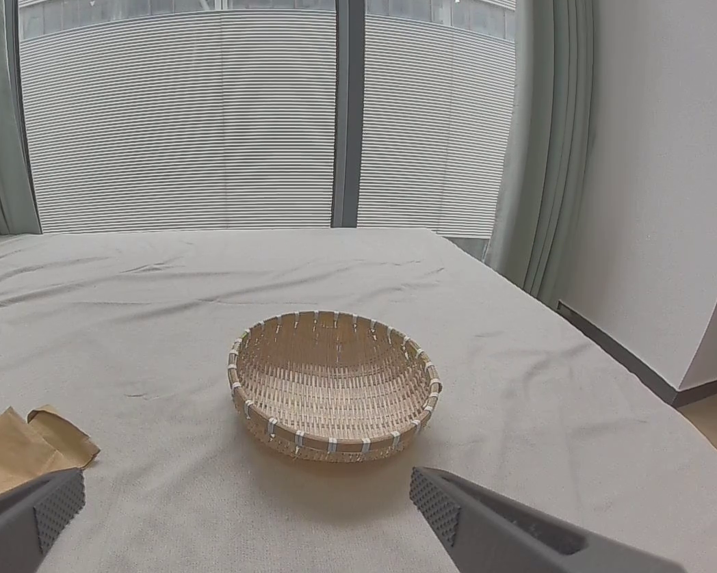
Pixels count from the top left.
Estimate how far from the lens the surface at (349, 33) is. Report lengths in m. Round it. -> 1.19 meters
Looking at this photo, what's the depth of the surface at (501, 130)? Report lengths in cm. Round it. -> 150 centimeters
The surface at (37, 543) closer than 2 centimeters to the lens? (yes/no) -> no
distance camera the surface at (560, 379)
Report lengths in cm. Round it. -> 61 centimeters
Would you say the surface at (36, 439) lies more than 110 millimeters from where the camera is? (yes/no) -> yes
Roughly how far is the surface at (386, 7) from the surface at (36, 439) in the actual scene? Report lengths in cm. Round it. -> 164 centimeters
